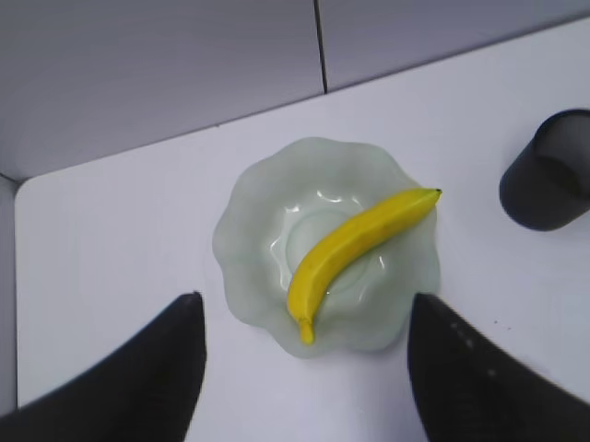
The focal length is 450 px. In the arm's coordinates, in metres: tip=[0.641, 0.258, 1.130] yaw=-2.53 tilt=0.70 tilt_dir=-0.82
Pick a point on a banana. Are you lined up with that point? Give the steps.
Banana: at (404, 209)
Going straight down, the gripper lands at: (339, 353)
Offset right in the image ≈ 0.065 m
Offset up in the image ≈ 0.131 m
Image right, in the arm's axes = (cos(yaw), sin(yaw)) = (cos(-2.53), sin(-2.53)) = (-0.819, -0.574)
Image up, in the arm's axes = (-sin(yaw), cos(yaw)) = (0.574, -0.819)
Move = offset right × image right + offset up × image up = 0.065 × (-0.819, -0.574) + 0.131 × (0.574, -0.819) = (0.022, -0.145) m
New position = tip + move = (0.641, 0.258) + (0.022, -0.145) = (0.663, 0.113) m
Distance to move = √(0.022² + (-0.145)²) = 0.147 m
Lined up (within 0.02 m)? 0.147 ≥ 0.02, so no
